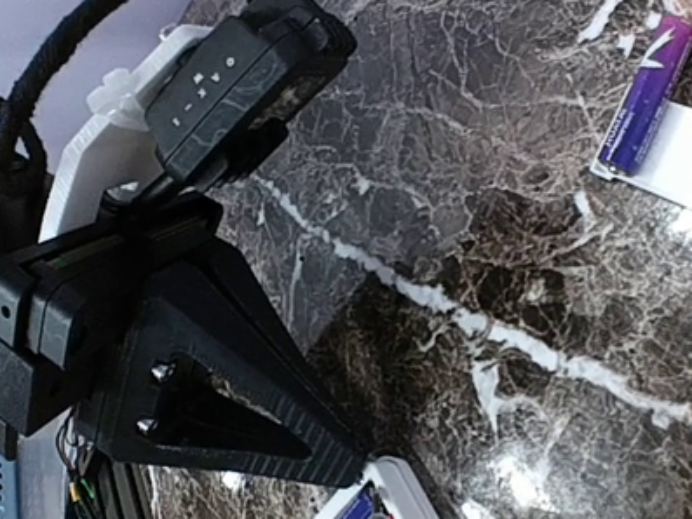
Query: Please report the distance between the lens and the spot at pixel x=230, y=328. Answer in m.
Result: I'd say 0.158 metres.
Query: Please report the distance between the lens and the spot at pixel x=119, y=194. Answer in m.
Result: Around 0.167 metres.
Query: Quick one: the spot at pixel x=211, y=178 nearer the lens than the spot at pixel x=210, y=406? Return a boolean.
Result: true
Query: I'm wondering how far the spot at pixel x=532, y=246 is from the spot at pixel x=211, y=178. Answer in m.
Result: Estimated: 0.086 metres.
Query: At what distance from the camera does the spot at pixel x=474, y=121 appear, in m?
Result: Depth: 0.185 metres.
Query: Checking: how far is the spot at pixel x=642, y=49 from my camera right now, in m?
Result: The spot at pixel x=642, y=49 sits about 0.141 metres away.
